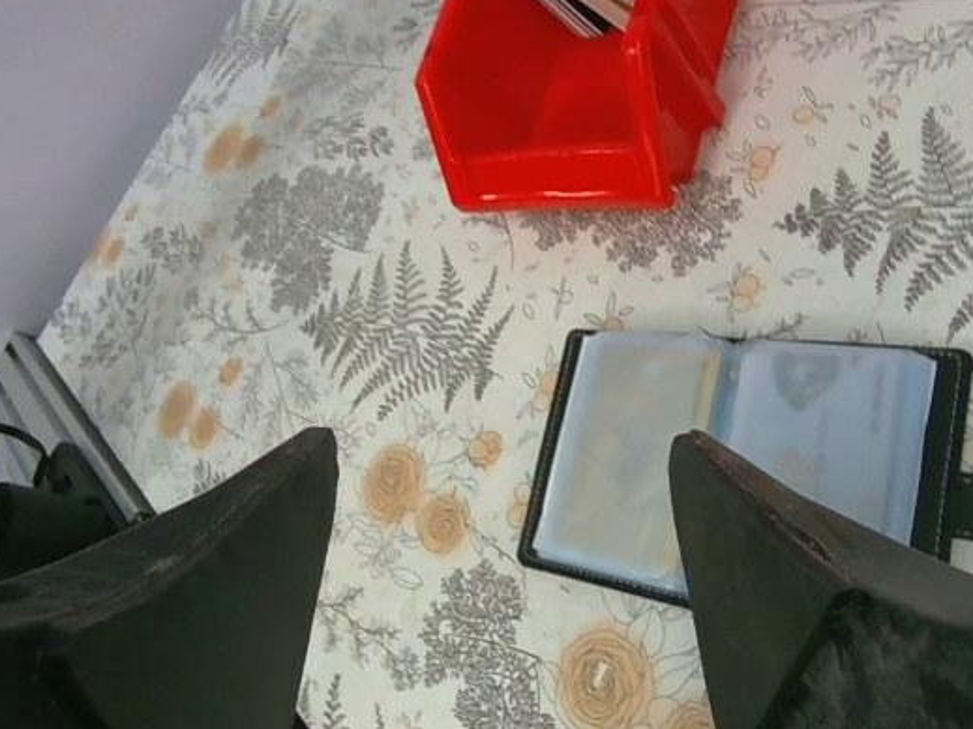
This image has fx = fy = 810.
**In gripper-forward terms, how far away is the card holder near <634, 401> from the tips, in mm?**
110 mm.

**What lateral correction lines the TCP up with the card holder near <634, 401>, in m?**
Right 0.052 m.

